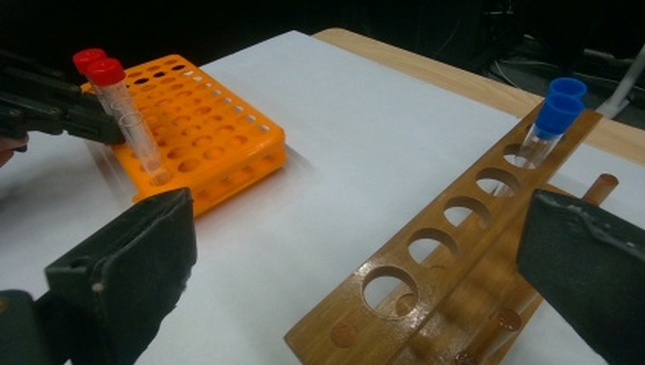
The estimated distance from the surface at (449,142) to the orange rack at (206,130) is 23.8 centimeters.
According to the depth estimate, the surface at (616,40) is 161.4 centimeters from the camera.
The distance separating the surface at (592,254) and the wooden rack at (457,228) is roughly 9.4 centimeters.
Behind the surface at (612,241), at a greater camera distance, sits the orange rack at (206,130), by 23.5 centimeters.
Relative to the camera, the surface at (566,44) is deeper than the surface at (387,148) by 106.9 centimeters.
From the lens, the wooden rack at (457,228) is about 15.8 centimeters away.
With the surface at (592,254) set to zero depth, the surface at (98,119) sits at 19.5 centimeters.
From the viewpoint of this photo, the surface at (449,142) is 33.7 centimeters away.
